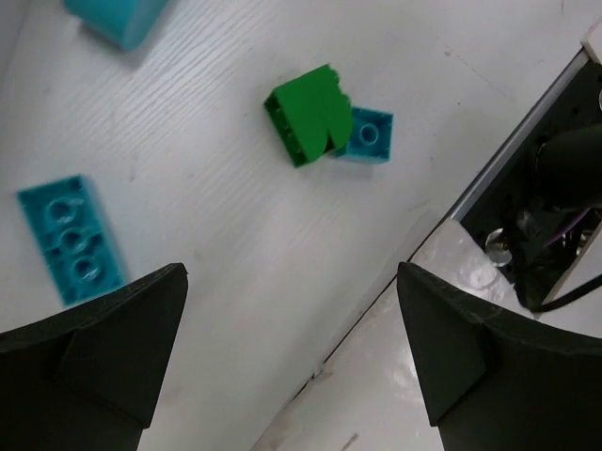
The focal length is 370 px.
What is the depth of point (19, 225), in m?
0.201
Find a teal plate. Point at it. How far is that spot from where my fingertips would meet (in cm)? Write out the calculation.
Where the fingertips would meet: pixel (289, 270), depth ≈ 14.9 cm
Teal plate: pixel (71, 240), depth ≈ 19.2 cm
Forward = object depth - fingertip depth = 19.2 - 14.9 = 4.3 cm
Right of the fingertips ≈ -11.7 cm
Down from the fingertips ≈ -1.1 cm
Distance = √(forward² + right² + down²) = √(4.3² + (-11.7)² + (-1.1)²) = 12.5 cm
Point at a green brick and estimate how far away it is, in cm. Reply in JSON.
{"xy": [310, 113], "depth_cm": 21.4}
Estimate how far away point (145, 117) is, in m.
0.216
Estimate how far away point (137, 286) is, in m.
0.116
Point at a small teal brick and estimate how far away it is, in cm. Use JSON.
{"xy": [369, 134], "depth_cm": 24.1}
